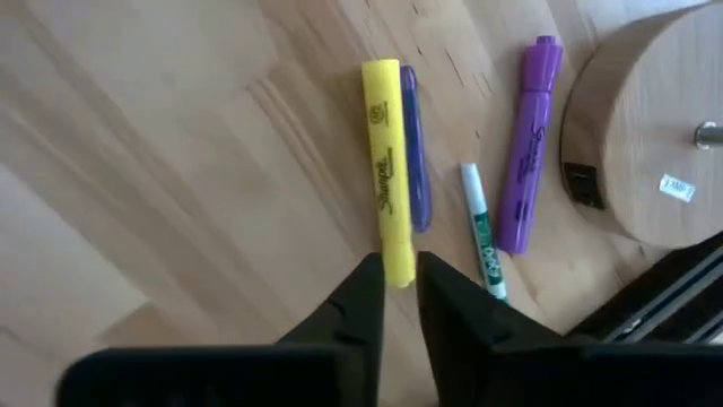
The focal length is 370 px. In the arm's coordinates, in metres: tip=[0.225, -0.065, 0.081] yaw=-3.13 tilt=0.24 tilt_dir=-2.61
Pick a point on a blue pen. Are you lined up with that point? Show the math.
Blue pen: pixel (415, 147)
Going straight down, the gripper lands at: (350, 196)
Offset right in the picture ≈ 0.034 m
Offset up in the picture ≈ 0.027 m
Picture right, in the arm's axes = (cos(yaw), sin(yaw)) = (cos(-3.13), sin(-3.13)) = (-1.000, -0.012)
Picture up, in the arm's axes = (-sin(yaw), cos(yaw)) = (0.012, -1.000)
Move = offset right · picture right + offset up · picture up = 0.034 · (-1.000, -0.012) + 0.027 · (0.012, -1.000) = (-0.034, -0.027) m
Target = tip + move = (0.225, -0.065) + (-0.034, -0.027) = (0.191, -0.092) m
Distance to move = √((-0.034)² + (-0.027)²) = 0.043 m
Lined up (within 0.02 m)? 0.043 ≥ 0.02, so no
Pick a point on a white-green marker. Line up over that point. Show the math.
White-green marker: pixel (484, 232)
Going straight down, the gripper lands at: (350, 196)
Offset right in the picture ≈ 0.080 m
Offset up in the picture ≈ -0.025 m
Picture right, in the arm's axes = (cos(yaw), sin(yaw)) = (cos(-3.13), sin(-3.13)) = (-1.000, -0.012)
Picture up, in the arm's axes = (-sin(yaw), cos(yaw)) = (0.012, -1.000)
Move = offset right · picture right + offset up · picture up = 0.080 · (-1.000, -0.012) + (-0.025) · (0.012, -1.000) = (-0.080, 0.024) m
Target = tip + move = (0.225, -0.065) + (-0.080, 0.024) = (0.145, -0.041) m
Distance to move = √((-0.080)² + 0.024²) = 0.084 m
Lined up before the move (within 0.02 m)? 0.084 ≥ 0.02, so no
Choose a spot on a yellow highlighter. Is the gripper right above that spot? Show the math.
Yellow highlighter: pixel (384, 170)
Going straight down, the gripper lands at: (350, 196)
Offset right in the picture ≈ 0.015 m
Offset up in the picture ≈ 0.016 m
Picture right, in the arm's axes = (cos(yaw), sin(yaw)) = (cos(-3.13), sin(-3.13)) = (-1.000, -0.012)
Picture up, in the arm's axes = (-sin(yaw), cos(yaw)) = (0.012, -1.000)
Move = offset right · picture right + offset up · picture up = 0.015 · (-1.000, -0.012) + 0.016 · (0.012, -1.000) = (-0.015, -0.016) m
Target = tip + move = (0.225, -0.065) + (-0.015, -0.016) = (0.210, -0.081) m
Distance to move = √((-0.015)² + (-0.016)²) = 0.022 m
Lined up (within 0.02 m)? 0.022 ≥ 0.02, so no
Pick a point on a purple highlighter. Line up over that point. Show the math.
Purple highlighter: pixel (529, 147)
Going straight down, the gripper lands at: (350, 196)
Offset right in the picture ≈ 0.100 m
Offset up in the picture ≈ 0.026 m
Picture right, in the arm's axes = (cos(yaw), sin(yaw)) = (cos(-3.13), sin(-3.13)) = (-1.000, -0.012)
Picture up, in the arm's axes = (-sin(yaw), cos(yaw)) = (0.012, -1.000)
Move = offset right · picture right + offset up · picture up = 0.100 · (-1.000, -0.012) + 0.026 · (0.012, -1.000) = (-0.100, -0.027) m
Target = tip + move = (0.225, -0.065) + (-0.100, -0.027) = (0.125, -0.092) m
Distance to move = √((-0.100)² + (-0.027)²) = 0.104 m
Lined up before the move (within 0.02 m)? 0.104 ≥ 0.02, so no
